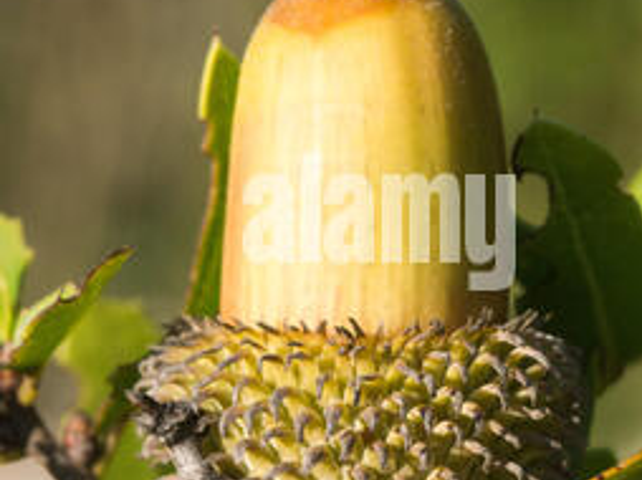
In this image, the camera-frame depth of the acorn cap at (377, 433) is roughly 0.138 m.
